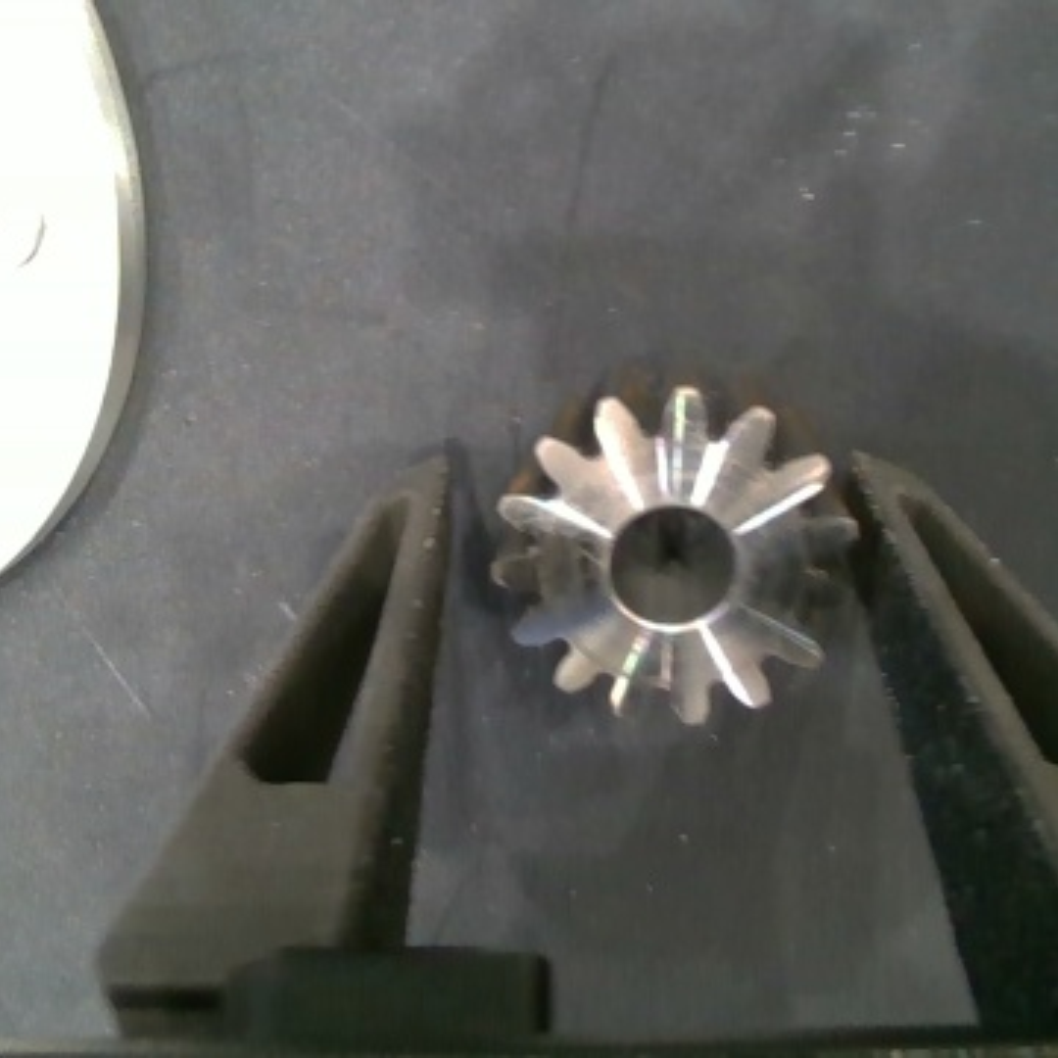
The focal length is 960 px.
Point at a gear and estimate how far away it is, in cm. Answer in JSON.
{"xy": [680, 542], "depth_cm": 10.8}
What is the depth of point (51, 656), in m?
0.15
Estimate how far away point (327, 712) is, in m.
0.09
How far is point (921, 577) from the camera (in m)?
0.10
